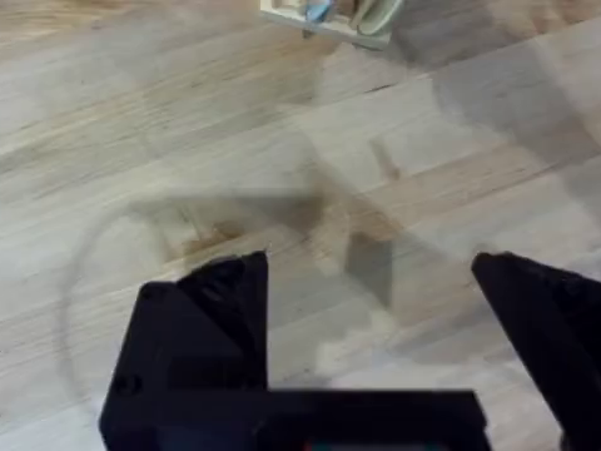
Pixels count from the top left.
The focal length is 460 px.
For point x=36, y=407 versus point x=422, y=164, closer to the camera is point x=36, y=407.
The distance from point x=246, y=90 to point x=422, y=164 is 7.3 inches.
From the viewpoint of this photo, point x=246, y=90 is 16.9 inches away.
